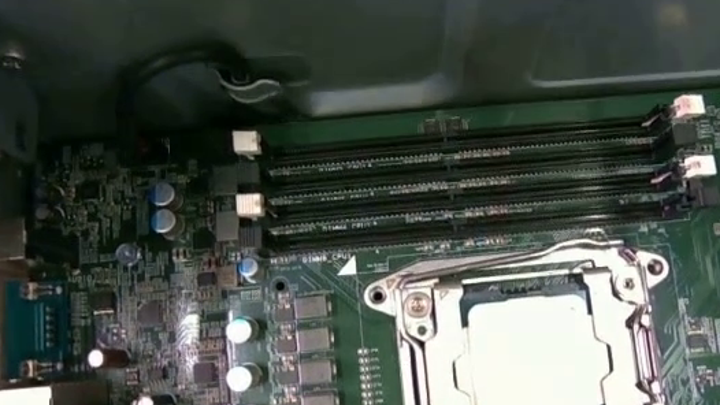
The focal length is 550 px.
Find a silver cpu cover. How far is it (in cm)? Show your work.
Location: (526, 348)
Edge pixels: (403, 391), (657, 357)
Size in the image = sqrt((657 - 403)^2 + (391 - 357)^2) = 256 px
Physical size ≈ 8.2 cm
Depth = focal length * physical size / size in the image = 550 * 8.2 / 256 = 17.6 cm
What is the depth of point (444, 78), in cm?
17.6
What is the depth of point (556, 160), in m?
0.18
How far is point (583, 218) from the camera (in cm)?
18.3
